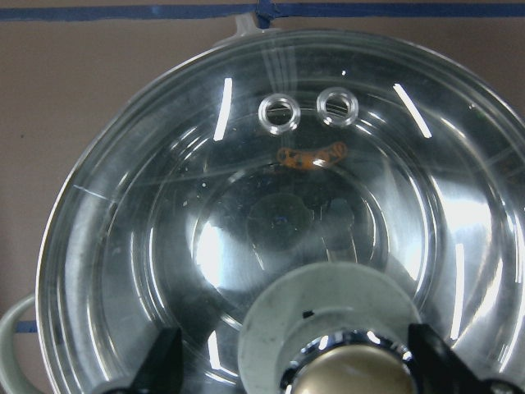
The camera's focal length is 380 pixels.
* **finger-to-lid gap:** 12.1 cm
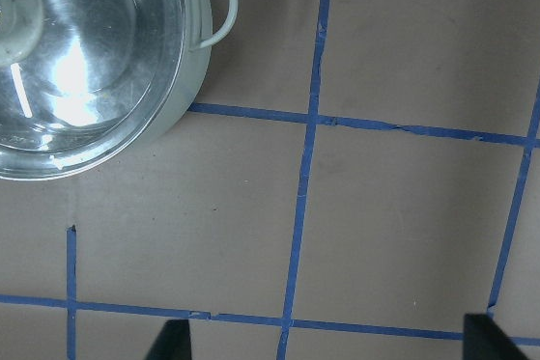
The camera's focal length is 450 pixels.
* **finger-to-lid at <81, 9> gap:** 32.6 cm
